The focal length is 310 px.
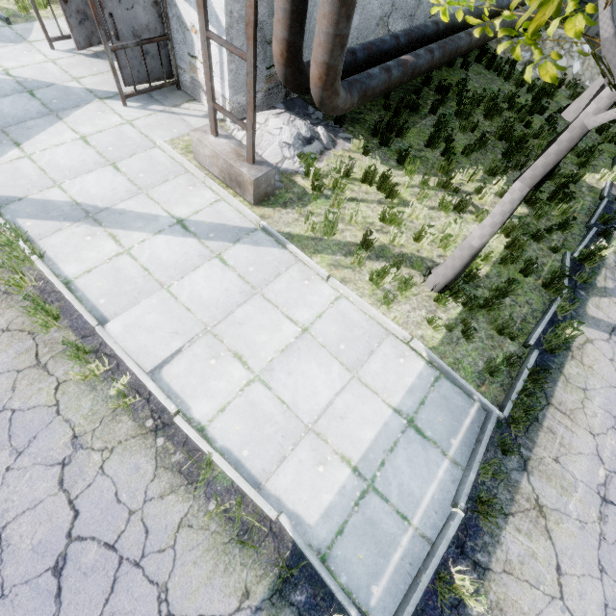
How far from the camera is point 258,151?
669cm

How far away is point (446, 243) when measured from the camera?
240 inches

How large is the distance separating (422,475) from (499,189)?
271 inches

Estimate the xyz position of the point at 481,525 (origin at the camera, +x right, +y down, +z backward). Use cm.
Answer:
(215, 269, -382)

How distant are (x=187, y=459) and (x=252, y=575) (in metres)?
1.38

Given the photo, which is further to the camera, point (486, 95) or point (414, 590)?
point (486, 95)

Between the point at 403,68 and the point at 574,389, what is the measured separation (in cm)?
779

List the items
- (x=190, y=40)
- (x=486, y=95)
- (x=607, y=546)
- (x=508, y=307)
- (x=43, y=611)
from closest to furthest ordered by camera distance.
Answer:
(x=43, y=611)
(x=607, y=546)
(x=508, y=307)
(x=190, y=40)
(x=486, y=95)

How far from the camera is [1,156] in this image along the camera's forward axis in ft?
18.3

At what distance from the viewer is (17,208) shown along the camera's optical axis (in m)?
5.07

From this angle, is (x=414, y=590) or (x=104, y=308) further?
(x=104, y=308)

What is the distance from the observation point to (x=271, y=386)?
166 inches

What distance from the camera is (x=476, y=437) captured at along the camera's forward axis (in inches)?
172

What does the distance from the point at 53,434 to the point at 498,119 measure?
13.0 meters

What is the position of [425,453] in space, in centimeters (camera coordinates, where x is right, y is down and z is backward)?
(159, 196, -414)

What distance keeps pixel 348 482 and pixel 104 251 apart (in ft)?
16.3

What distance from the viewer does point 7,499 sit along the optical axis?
10.6 ft

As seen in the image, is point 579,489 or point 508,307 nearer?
point 579,489

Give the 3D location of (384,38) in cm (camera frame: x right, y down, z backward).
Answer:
(200, -704, -803)

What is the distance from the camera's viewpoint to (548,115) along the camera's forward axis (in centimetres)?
994

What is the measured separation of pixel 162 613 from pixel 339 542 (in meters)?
1.86

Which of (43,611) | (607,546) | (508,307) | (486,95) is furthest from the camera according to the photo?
(486,95)

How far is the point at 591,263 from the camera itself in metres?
6.54
